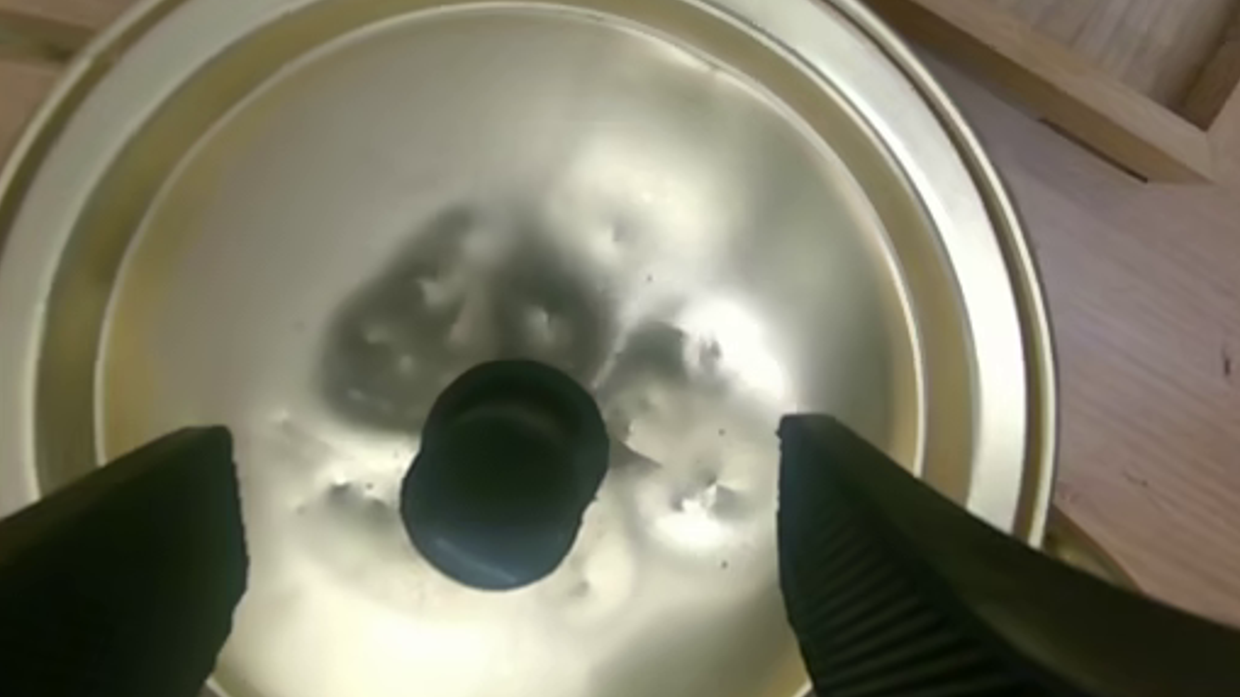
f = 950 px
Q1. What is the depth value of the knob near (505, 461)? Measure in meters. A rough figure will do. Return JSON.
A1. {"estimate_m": 0.12}

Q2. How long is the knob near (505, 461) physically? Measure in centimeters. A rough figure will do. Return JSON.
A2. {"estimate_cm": 3}

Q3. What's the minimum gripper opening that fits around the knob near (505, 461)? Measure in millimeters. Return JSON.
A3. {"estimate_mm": 24}

